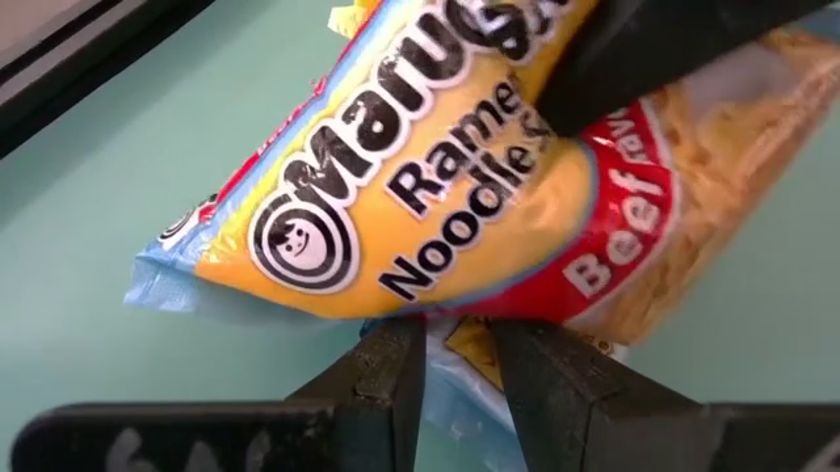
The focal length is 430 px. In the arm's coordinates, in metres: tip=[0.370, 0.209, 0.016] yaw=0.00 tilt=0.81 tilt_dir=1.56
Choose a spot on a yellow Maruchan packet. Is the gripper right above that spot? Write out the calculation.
Yellow Maruchan packet: pixel (433, 184)
Going straight down, the gripper lands at: (463, 314)
Gap right in the image: about -0.009 m
Gap up in the image: about 0.012 m
Image right, in the arm's axes = (cos(yaw), sin(yaw)) = (cos(0.00), sin(0.00)) = (1.000, 0.000)
Image up, in the arm's axes = (-sin(yaw), cos(yaw)) = (0.000, 1.000)
Move = gap right * image right + gap up * image up = -0.009 * (1.000, 0.000) + 0.012 * (0.000, 1.000) = (-0.009, 0.012) m
Target = tip + move = (0.370, 0.209) + (-0.009, 0.012) = (0.361, 0.221) m
Length of the move = sqrt((-0.009)^2 + 0.012^2) = 0.015 m
Lined up (within 0.02 m)? 0.015 < 0.02, so yes
